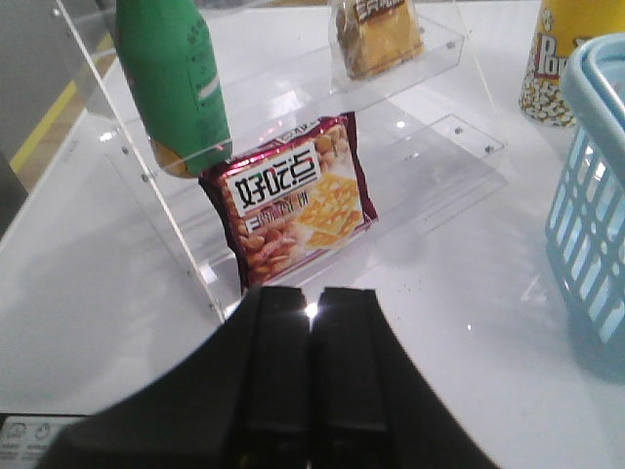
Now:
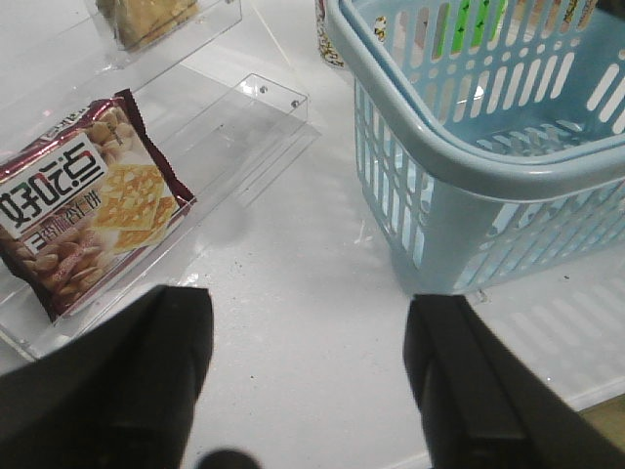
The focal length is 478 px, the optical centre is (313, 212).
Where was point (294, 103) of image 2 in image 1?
[488, 148]
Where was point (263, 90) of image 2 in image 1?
[458, 131]
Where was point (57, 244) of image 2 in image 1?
[266, 229]
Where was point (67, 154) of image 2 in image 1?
[296, 157]
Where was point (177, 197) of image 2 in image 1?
[363, 213]
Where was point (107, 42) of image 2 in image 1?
[338, 69]
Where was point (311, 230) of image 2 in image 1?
[484, 274]
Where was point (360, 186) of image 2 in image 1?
[545, 242]
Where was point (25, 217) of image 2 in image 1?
[252, 201]
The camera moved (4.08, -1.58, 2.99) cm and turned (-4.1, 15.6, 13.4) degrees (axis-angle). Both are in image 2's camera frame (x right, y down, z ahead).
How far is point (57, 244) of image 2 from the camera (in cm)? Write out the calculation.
In image 1: (266, 229)
Lens distortion: small
Corrected for the turn = (266, 229) rotated by (4.1, -15.6, -13.4) degrees = (130, 222)
Parallax in x = 130 - 57 = 73 px
Pixels from centre = 130 - 313 = -183 px
Depth = (focal length · move right - pixels from centre · move ahead) / parallax = (478 · 4.08 - (-183) · 2.99) / 73 = (1950.24 - (-547.17)) / 73 = 2497.41 / 73 = 34.2 cm
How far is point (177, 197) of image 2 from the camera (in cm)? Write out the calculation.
In image 1: (363, 213)
Lens distortion: small
Corrected for the turn = (363, 213) rotated by (4.1, -15.6, -13.4) degrees = (228, 182)
Parallax in x = 228 - 177 = 51 px
Pixels from centre = 228 - 313 = -85 px
Depth = (focal length · move right - pixels from centre · move ahead) / parallax = (478 · 4.08 - (-85) · 2.99) / 51 = (1950.24 - (-254.15)) / 51 = 2204.39 / 51 = 43.2 cm
